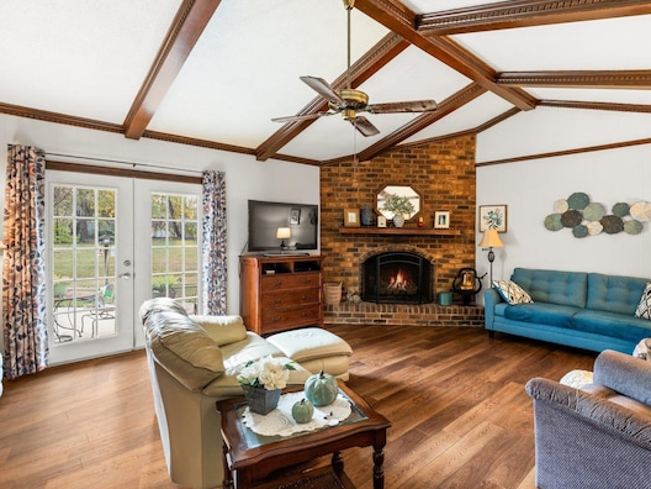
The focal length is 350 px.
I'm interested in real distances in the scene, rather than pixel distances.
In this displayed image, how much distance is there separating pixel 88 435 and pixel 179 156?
3012 millimetres

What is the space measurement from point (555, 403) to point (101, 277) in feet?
13.9

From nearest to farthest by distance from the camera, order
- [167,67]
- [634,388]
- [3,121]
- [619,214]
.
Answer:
1. [634,388]
2. [167,67]
3. [3,121]
4. [619,214]

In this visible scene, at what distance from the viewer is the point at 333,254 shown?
18.6ft

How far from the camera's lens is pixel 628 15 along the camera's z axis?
1899mm

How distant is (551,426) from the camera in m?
1.70

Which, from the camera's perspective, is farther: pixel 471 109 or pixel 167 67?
pixel 471 109

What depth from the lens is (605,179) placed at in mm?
4196

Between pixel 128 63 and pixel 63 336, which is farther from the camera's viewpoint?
pixel 63 336

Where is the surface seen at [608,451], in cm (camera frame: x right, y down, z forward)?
(124, 91, 149)

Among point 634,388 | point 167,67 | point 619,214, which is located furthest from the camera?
point 619,214

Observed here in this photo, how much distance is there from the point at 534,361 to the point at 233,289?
12.2 feet

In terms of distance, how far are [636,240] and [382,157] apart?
3.47 m

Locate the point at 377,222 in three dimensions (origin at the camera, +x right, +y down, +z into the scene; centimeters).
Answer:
(84, -34, 549)

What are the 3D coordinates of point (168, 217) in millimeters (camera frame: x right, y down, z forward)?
(-1868, -321, 4349)

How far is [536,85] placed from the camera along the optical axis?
132 inches

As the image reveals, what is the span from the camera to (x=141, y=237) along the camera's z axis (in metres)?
4.15

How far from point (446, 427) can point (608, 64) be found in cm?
315

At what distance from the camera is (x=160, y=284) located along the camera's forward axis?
14.2 ft

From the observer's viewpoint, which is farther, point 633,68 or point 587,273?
point 587,273

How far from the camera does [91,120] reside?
3.76 m

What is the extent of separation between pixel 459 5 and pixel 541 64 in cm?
127

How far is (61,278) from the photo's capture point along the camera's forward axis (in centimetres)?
377
